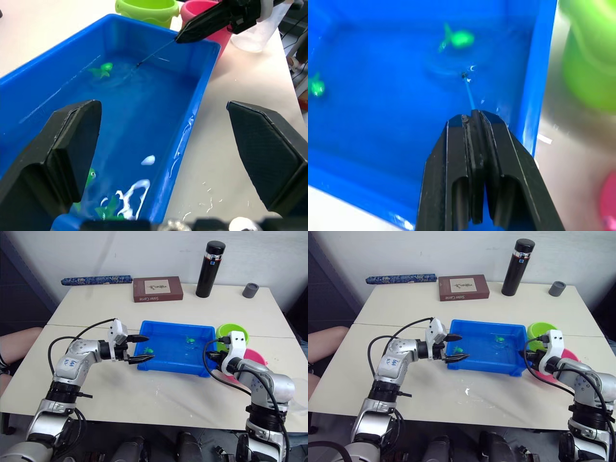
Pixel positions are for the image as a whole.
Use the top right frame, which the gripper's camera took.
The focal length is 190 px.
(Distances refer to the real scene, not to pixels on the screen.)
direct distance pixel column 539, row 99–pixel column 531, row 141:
2.2cm.
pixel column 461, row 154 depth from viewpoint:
6.1cm.
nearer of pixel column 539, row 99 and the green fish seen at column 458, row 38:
Pixel column 539, row 99.
